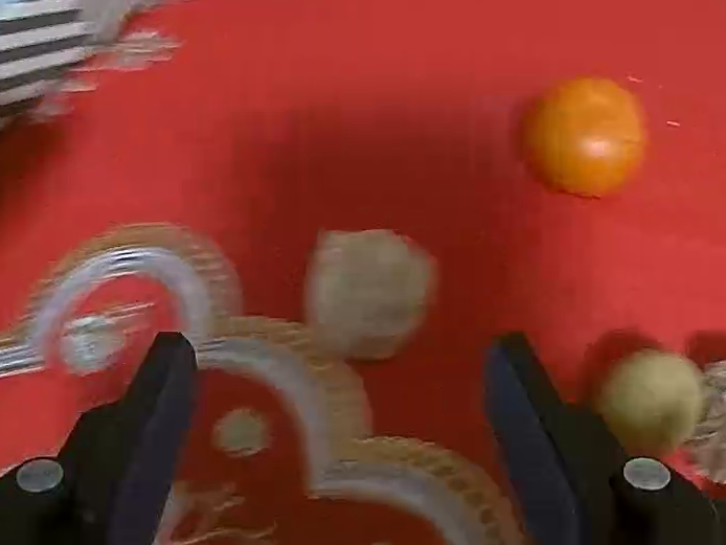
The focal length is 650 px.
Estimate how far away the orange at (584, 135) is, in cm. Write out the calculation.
Real size ≈ 3.1 cm
Edges: (584, 77), (584, 196)
Size in the image = 196 - 77 = 119 px
Distance = focal length * real size / size in the image = 650 * 3.1 / 119 = 16.9 cm
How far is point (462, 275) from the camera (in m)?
0.16
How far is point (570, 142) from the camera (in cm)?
15.6
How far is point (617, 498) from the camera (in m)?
0.07
